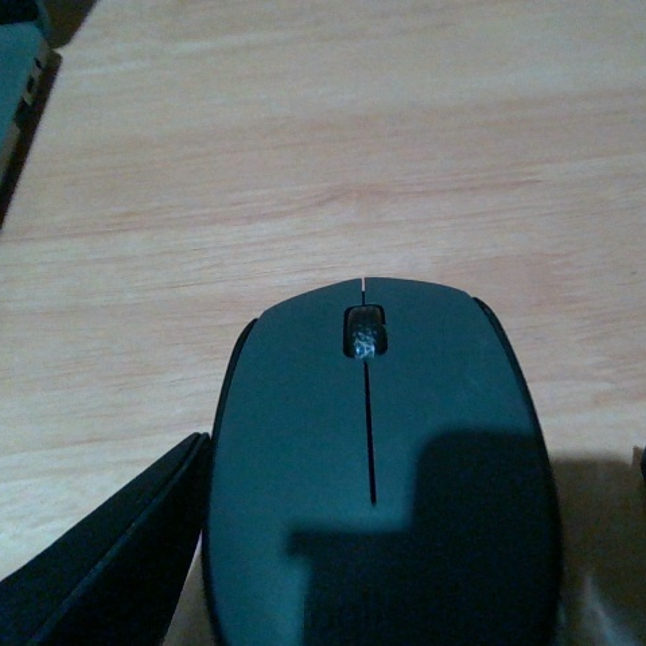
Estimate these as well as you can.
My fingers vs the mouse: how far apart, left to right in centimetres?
0.6 centimetres left

